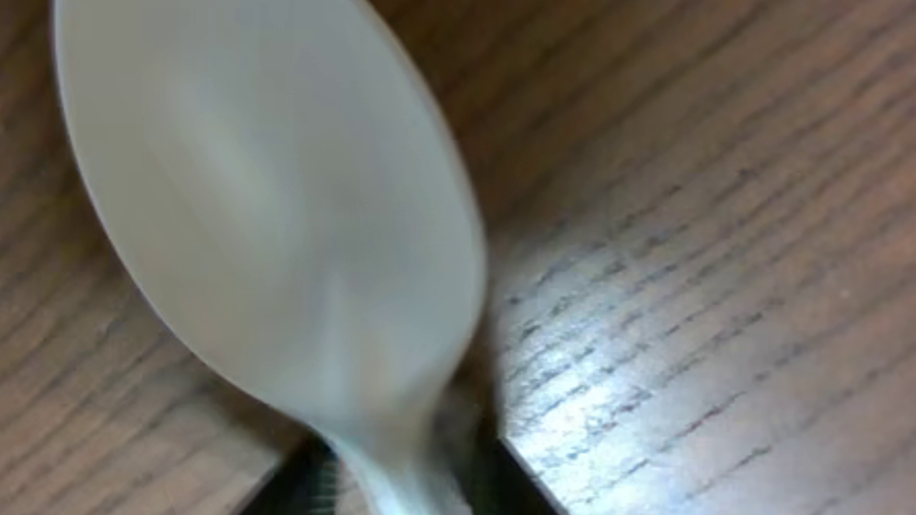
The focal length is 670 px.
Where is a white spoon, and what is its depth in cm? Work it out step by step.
Pixel: (274, 176)
Endpoints: (168, 327), (449, 140)
Apparent span = sqrt((449 - 168)**2 + (327 - 140)**2) = 338 px
Real span ~ 3.8 cm
Depth = focal length * real span / apparent span = 670 * 3.8 / 338 = 7.5 cm
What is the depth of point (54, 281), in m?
0.082
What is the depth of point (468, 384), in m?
0.084
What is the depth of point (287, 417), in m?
0.090
